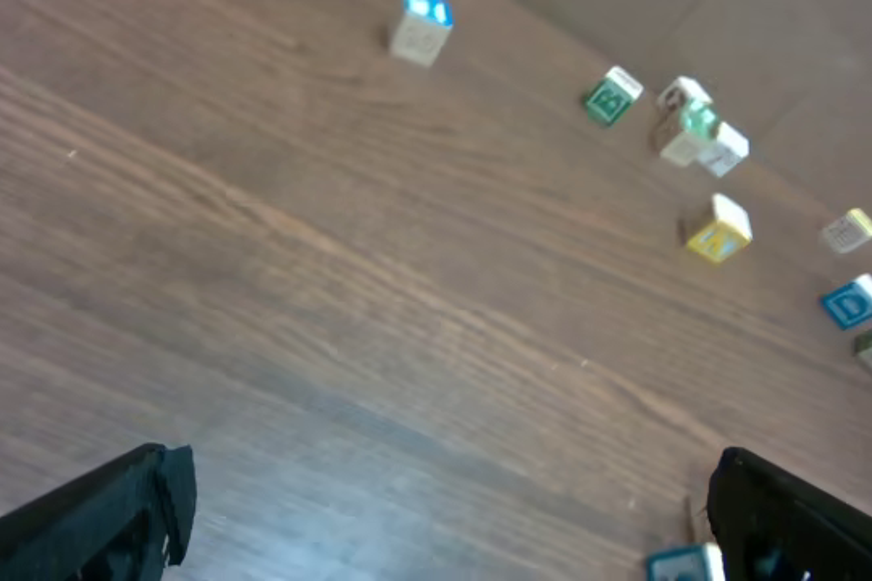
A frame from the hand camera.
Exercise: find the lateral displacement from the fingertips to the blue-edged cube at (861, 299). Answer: Right: 32.8 cm
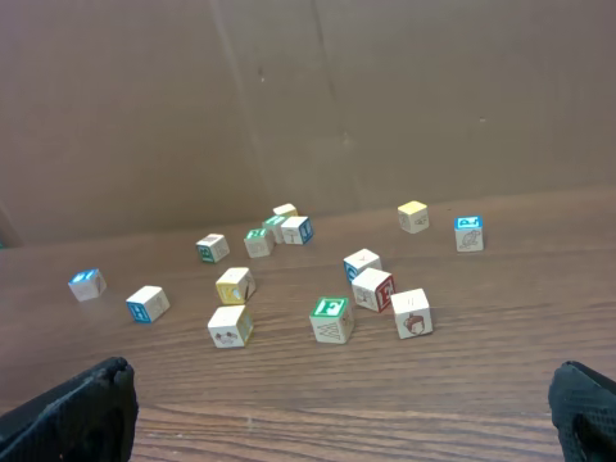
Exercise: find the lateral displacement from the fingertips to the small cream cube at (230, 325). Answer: Left: 11.9 cm
